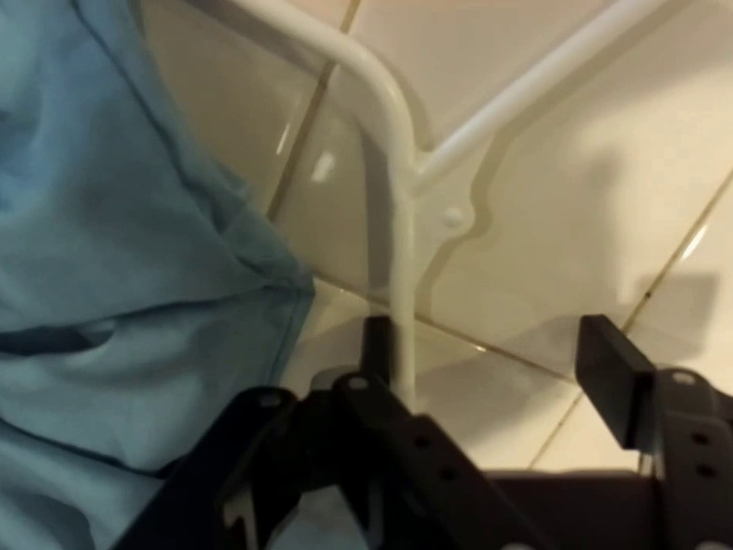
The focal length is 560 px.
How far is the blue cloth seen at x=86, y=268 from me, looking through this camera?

~5 in

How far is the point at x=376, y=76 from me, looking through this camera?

~6 in

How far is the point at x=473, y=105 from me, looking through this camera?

~6 in

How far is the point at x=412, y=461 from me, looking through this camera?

~4 in

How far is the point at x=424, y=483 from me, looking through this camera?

~3 in

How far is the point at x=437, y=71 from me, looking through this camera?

~6 in

